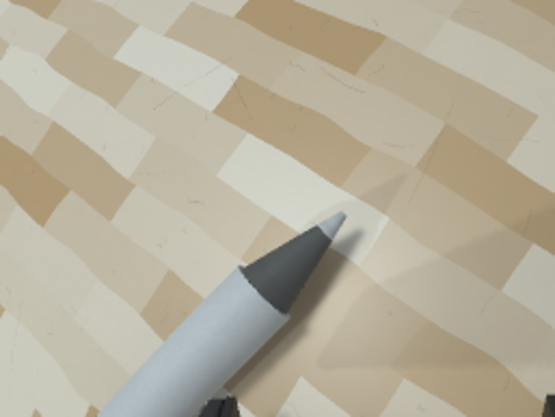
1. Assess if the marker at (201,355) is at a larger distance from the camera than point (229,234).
no
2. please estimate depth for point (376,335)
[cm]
about 14 centimeters
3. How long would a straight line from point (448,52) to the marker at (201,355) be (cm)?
about 10 centimeters
